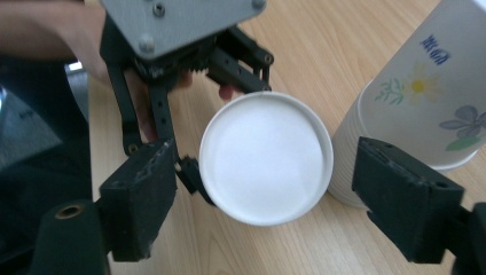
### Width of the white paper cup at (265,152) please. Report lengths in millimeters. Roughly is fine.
roughly 80 millimetres

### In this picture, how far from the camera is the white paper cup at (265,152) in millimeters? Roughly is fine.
About 152 millimetres.

